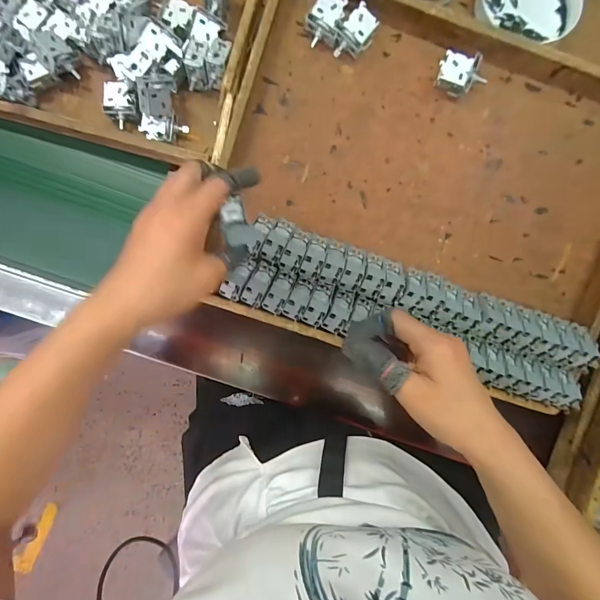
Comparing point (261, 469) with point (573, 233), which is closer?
point (261, 469)

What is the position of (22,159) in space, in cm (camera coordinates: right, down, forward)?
(-38.1, -19.3, 47.6)

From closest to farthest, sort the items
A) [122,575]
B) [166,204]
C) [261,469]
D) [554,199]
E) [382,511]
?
[166,204] < [382,511] < [261,469] < [554,199] < [122,575]

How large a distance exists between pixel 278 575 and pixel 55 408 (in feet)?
0.606

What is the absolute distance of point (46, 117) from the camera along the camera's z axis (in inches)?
16.21

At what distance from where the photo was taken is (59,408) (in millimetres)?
249

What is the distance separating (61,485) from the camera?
1.092 meters

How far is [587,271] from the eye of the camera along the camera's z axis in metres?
0.447

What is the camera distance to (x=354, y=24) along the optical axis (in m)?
0.385

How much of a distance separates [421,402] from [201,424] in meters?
0.319

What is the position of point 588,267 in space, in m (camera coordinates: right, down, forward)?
(0.369, -0.041, 0.447)

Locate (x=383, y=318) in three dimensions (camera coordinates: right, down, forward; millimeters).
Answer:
(73, 16, 308)

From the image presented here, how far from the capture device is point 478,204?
0.439 metres

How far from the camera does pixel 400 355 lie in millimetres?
324

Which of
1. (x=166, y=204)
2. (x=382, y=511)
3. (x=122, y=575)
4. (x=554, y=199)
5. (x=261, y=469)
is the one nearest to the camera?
(x=166, y=204)

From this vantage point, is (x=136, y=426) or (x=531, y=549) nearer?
(x=531, y=549)

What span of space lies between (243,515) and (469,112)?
51.5 cm

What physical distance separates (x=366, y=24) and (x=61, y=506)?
1445mm

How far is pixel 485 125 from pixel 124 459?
128.6cm

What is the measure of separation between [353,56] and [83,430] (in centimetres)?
124.5

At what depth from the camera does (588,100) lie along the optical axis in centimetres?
41.2

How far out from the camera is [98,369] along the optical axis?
0.262 m

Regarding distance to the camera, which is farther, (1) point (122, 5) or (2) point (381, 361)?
(1) point (122, 5)
